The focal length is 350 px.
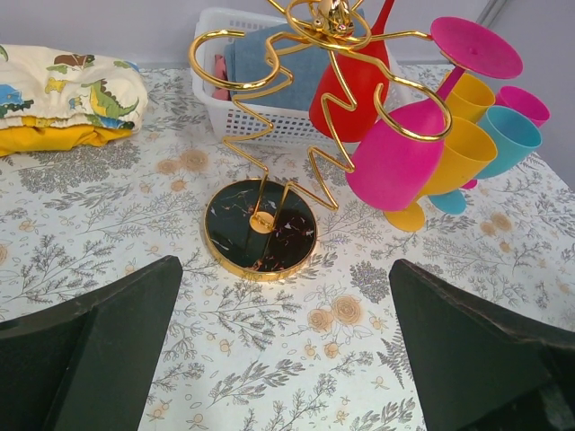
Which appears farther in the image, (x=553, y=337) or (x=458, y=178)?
(x=458, y=178)

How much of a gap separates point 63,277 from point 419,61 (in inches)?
35.94

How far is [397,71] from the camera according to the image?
0.624 meters

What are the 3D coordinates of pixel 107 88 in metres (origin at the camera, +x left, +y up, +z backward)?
(0.259, 0.187, -0.491)

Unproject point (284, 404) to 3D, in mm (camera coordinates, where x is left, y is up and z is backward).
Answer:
(6, -199, -374)

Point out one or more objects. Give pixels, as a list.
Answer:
- red wine glass (350, 85)
- magenta glass (395, 162)
- white basket (278, 129)

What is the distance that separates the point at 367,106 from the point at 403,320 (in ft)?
0.955

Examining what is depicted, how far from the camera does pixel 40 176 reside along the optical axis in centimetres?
46.0

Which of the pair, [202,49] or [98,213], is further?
[202,49]

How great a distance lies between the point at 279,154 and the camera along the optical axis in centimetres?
58.2

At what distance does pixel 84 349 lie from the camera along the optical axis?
0.266 feet

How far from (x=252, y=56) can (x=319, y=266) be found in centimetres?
36.2

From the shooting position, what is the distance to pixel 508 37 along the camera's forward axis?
83.1 cm

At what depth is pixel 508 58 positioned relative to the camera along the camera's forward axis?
0.261 metres

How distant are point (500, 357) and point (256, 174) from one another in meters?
0.496

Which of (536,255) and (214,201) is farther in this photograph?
(536,255)

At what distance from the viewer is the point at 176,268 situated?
0.146 metres

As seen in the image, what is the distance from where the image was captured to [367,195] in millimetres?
363
